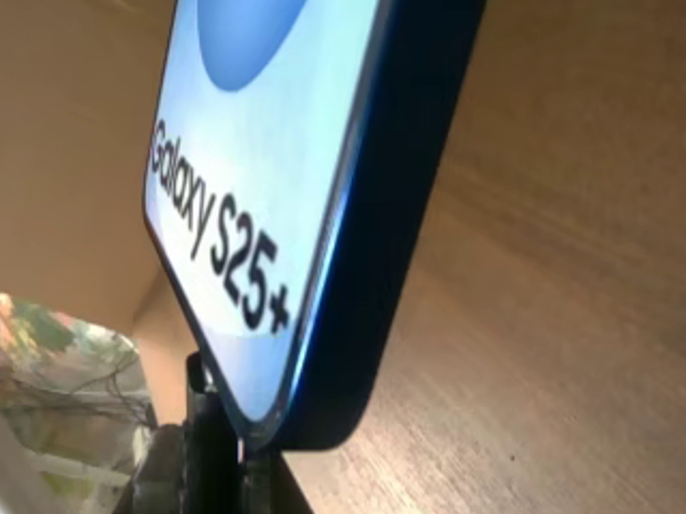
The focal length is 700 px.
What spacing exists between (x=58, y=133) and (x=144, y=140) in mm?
108

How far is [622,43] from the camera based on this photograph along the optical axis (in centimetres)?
44.1

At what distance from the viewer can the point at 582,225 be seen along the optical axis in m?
0.419

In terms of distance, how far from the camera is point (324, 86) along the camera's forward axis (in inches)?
2.25

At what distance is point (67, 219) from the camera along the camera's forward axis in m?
0.866

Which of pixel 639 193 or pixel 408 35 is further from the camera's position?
pixel 639 193

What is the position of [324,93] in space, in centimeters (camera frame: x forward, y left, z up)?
(5.7, 0.2, 1.4)

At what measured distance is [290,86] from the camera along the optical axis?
2.51 inches

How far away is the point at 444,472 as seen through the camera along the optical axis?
0.435 m

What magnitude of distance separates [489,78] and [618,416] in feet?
0.877

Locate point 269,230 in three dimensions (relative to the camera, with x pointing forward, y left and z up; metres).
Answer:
(0.063, 0.007, 0.002)

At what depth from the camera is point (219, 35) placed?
88 mm

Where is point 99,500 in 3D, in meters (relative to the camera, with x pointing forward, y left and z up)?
(2.631, 0.939, -0.940)

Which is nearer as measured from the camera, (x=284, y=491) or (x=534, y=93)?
(x=284, y=491)

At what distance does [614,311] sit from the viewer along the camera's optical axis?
1.263 ft

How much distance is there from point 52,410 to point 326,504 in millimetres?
2335

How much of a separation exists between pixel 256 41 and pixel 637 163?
37.0 centimetres

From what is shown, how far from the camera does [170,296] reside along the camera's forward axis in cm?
87.5

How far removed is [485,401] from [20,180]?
65.0 cm

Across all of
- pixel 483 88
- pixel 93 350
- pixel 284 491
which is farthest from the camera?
pixel 93 350

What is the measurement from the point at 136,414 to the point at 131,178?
2005mm

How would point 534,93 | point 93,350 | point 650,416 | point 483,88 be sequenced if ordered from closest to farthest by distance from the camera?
point 650,416 → point 534,93 → point 483,88 → point 93,350
